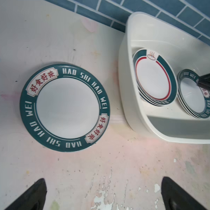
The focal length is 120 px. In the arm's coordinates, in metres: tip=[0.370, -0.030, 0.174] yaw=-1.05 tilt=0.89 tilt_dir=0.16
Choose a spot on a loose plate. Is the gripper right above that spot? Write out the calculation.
Loose plate: pixel (65, 107)
Spot straight below the gripper: (69, 169)
Error right in the image ≈ -0.021 m
Error up in the image ≈ 0.118 m
Image right, in the arm's axes = (cos(yaw), sin(yaw)) = (cos(-1.05), sin(-1.05)) = (0.498, -0.867)
Image up, in the arm's axes = (-sin(yaw), cos(yaw)) = (0.867, 0.498)
Move = error right × image right + error up × image up = -0.021 × (0.498, -0.867) + 0.118 × (0.867, 0.498) = (0.092, 0.077) m
Target = tip + move = (0.370, -0.030) + (0.092, 0.077) = (0.462, 0.047) m
Distance to move = √(0.092² + 0.077²) = 0.120 m
Lined up (within 0.02 m)? 0.120 ≥ 0.02, so no
